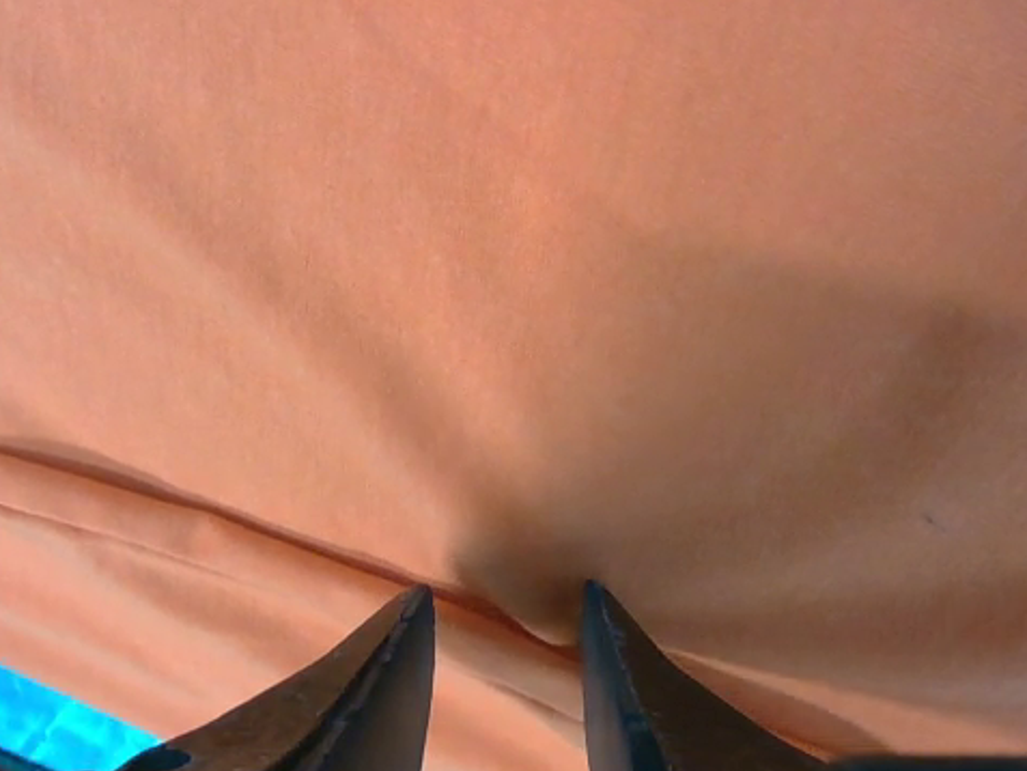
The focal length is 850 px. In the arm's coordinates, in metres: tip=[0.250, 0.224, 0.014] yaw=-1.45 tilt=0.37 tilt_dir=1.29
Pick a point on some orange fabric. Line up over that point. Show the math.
Orange fabric: at (765, 311)
Spot straight below the gripper: (515, 588)
Gap right in the picture ≈ 0.034 m
Gap up in the picture ≈ 0.061 m
Picture right, in the arm's axes = (cos(yaw), sin(yaw)) = (cos(-1.45), sin(-1.45)) = (0.121, -0.993)
Picture up, in the arm's axes = (-sin(yaw), cos(yaw)) = (0.993, 0.121)
Move = gap right × picture right + gap up × picture up = 0.034 × (0.121, -0.993) + 0.061 × (0.993, 0.121) = (0.065, -0.026) m
Goal = tip + move = (0.250, 0.224) + (0.065, -0.026) = (0.315, 0.198) m
Length of the move = √(0.065² + (-0.026)²) = 0.070 m
Lined up before moving (within 0.02 m)? 0.070 ≥ 0.02, so no
